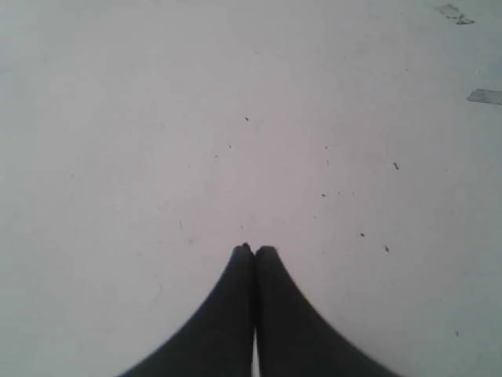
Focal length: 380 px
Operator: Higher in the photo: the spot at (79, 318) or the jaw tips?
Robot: the jaw tips
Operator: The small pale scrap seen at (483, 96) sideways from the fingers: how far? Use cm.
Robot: right 20.8 cm
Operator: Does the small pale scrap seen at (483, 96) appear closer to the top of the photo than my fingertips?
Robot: yes
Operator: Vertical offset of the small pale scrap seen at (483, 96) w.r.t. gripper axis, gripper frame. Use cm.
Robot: up 1.2 cm
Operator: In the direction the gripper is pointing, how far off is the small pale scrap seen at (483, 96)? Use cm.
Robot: 25.1 cm
